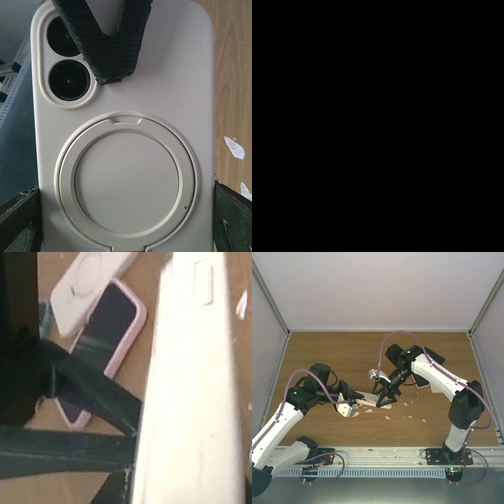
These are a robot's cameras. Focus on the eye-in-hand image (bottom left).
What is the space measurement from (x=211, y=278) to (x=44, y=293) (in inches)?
22.81

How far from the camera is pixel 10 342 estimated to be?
195 mm

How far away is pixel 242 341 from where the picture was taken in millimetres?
389

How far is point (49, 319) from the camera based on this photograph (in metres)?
0.624

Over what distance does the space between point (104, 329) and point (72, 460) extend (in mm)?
361

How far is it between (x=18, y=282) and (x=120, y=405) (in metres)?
0.057

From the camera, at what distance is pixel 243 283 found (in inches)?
15.54

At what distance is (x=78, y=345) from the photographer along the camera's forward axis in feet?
1.792

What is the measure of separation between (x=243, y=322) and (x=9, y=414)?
0.830ft

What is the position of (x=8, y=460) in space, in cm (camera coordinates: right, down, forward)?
(-3.6, 2.5, 16.5)

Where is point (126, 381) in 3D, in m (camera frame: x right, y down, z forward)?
(0.001, 0.002, 0.495)

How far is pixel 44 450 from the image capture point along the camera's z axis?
16.4 cm

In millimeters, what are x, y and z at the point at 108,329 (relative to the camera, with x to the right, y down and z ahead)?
(-17, -49, 509)

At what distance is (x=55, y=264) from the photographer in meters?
0.644

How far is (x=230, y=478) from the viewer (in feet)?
0.223

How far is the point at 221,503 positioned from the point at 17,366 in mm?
143

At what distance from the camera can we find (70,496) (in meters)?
0.541
